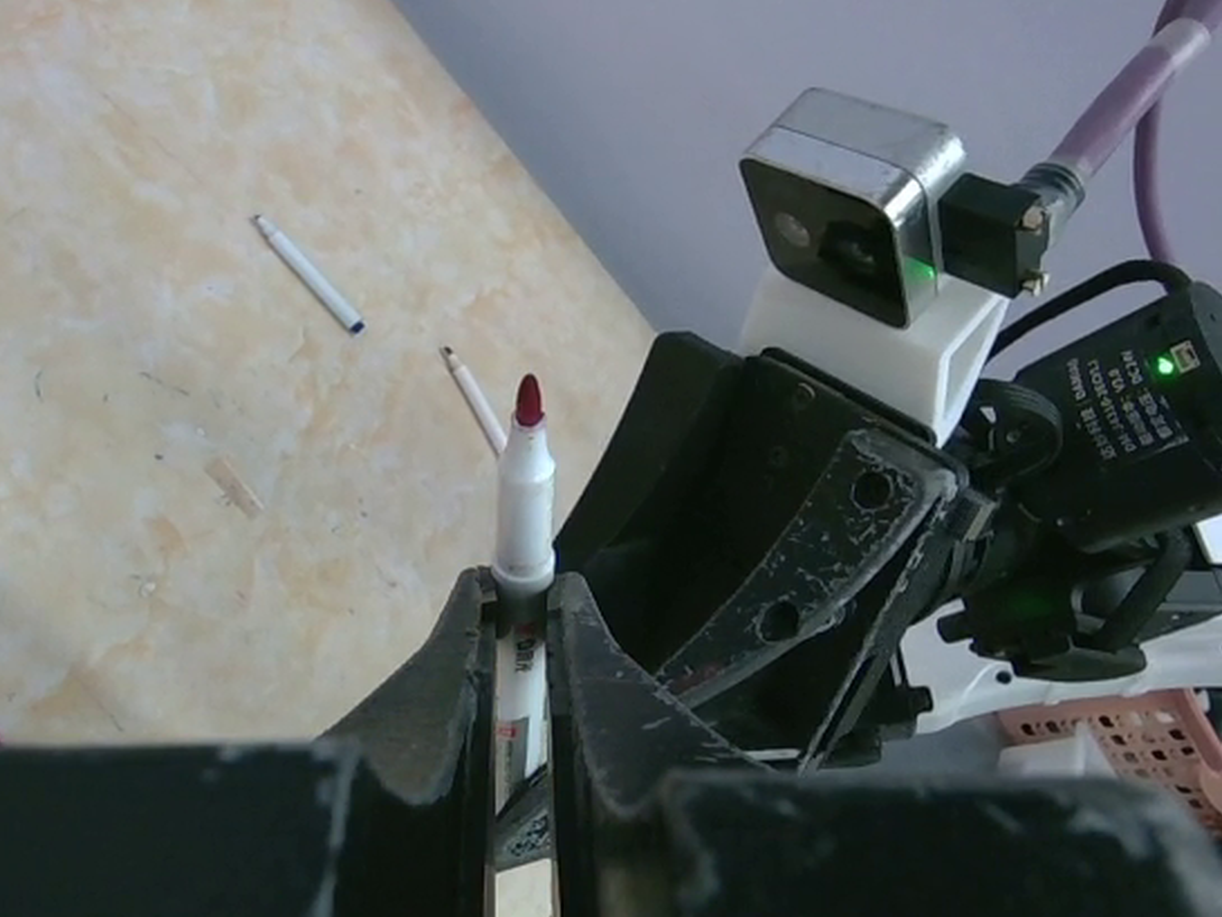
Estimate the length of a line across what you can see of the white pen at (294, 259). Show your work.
Physical size ≈ 8.6 cm
Edge pixels: (253, 216), (361, 330)
Apparent size = √((361 − 253)² + (330 − 216)²) = 157 px
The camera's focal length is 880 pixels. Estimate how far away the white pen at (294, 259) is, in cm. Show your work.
Distance = focal length × physical size / apparent size = 880 × 8.6 / 157 = 48.2 cm
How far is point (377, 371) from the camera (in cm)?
51.0
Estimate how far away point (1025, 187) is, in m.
0.17
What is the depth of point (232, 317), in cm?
45.9
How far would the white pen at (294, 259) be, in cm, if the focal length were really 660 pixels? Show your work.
Distance = focal length × physical size / apparent size = 660 × 8.6 / 157 = 36.2 cm
